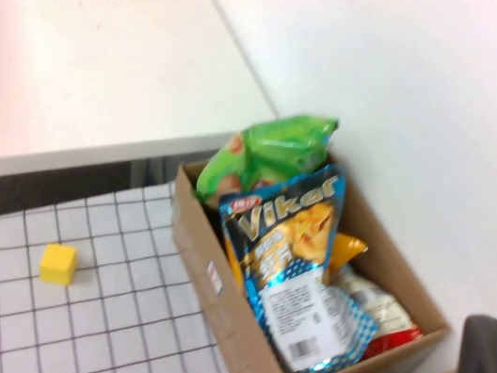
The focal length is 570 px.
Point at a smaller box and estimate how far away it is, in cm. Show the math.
Position in the image: (58, 261)
Endpoints: (54, 283), (62, 245)
Apparent size = sqrt((62 - 54)**2 + (283 - 245)**2) = 39 px
True size ~ 4.8 cm
Depth = focal length * true size / apparent size = 570 * 4.8 / 39 = 70.2 cm
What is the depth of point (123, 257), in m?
0.761
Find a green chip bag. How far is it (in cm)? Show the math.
Position in the image: (280, 149)
Endpoints: (197, 180), (335, 128)
Apparent size = sqrt((335 - 197)**2 + (180 - 128)**2) = 147 px
True size ~ 16.7 cm
Depth = focal length * true size / apparent size = 570 * 16.7 / 147 = 64.8 cm
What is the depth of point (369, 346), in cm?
65.2
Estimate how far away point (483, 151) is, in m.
0.550
